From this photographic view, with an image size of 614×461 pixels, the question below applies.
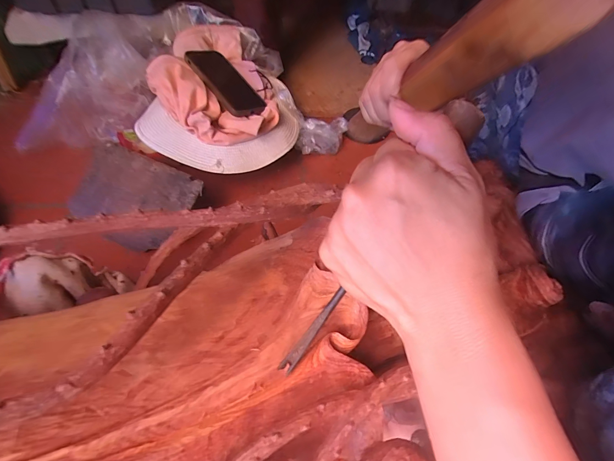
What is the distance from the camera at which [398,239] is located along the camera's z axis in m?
0.145

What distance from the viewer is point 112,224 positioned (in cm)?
19.0

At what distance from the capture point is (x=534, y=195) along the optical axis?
10.24 inches

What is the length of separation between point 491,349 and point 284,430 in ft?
0.359

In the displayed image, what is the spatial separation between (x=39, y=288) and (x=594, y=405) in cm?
40.2

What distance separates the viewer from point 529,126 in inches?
9.97

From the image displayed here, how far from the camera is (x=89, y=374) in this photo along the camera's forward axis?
0.135 metres

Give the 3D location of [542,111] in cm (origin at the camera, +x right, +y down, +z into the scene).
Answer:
(18.0, -9.0, 24.2)

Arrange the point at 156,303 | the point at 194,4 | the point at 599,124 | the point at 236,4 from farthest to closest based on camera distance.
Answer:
the point at 236,4 → the point at 194,4 → the point at 599,124 → the point at 156,303

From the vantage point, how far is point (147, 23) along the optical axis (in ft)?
2.076

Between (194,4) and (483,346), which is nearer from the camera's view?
(483,346)

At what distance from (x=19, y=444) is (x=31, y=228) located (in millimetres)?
104

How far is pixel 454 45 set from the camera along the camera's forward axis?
19.5 centimetres

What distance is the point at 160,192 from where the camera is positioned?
49.9 centimetres

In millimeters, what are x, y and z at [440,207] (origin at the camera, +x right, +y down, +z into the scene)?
(59, -10, 140)

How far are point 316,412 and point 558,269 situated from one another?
210 mm

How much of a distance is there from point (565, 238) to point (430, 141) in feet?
0.556

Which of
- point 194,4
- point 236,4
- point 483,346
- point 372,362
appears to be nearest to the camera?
point 483,346

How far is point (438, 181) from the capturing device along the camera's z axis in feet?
0.464

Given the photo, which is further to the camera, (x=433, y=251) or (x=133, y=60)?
(x=133, y=60)

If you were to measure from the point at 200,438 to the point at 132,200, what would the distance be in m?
0.421

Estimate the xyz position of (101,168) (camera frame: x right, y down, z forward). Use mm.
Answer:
(-325, -99, 505)

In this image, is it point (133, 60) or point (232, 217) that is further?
point (133, 60)
